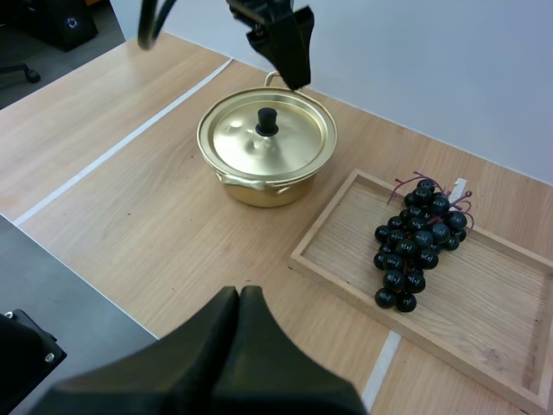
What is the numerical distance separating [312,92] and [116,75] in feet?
1.157

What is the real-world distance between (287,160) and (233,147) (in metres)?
0.066

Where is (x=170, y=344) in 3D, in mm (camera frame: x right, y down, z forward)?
(-24, 29, 73)

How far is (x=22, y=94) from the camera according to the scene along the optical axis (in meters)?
1.747

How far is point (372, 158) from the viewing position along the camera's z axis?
488mm

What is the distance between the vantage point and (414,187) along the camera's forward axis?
457mm

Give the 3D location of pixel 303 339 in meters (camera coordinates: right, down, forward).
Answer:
(0.025, 0.130, 0.337)

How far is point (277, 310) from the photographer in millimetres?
354

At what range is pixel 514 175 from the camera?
473mm

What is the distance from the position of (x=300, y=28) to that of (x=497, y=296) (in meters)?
0.338

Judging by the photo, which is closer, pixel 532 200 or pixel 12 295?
pixel 532 200

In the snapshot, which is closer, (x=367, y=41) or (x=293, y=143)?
(x=293, y=143)

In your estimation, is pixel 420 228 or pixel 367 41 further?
pixel 367 41

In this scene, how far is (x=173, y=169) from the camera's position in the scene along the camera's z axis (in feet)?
1.540

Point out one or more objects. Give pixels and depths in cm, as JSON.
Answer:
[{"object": "wooden tray", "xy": [484, 294], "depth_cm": 35.9}]

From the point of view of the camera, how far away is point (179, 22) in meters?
0.648

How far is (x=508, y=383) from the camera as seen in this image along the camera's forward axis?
29.5cm

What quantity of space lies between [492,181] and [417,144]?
11.4cm
